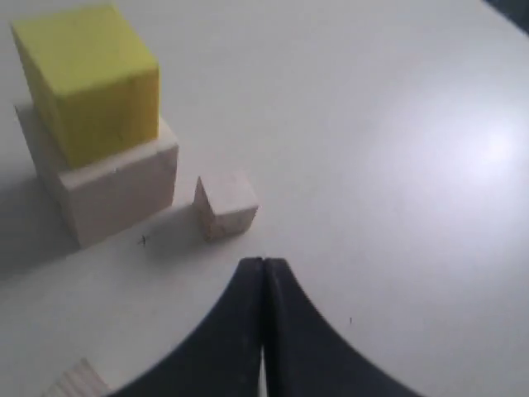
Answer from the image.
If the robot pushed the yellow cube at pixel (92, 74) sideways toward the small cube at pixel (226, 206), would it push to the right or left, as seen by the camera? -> Right.
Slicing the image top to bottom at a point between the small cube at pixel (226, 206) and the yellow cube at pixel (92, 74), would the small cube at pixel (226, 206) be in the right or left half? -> Right.
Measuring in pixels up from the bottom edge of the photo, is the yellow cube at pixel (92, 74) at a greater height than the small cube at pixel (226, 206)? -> Yes.
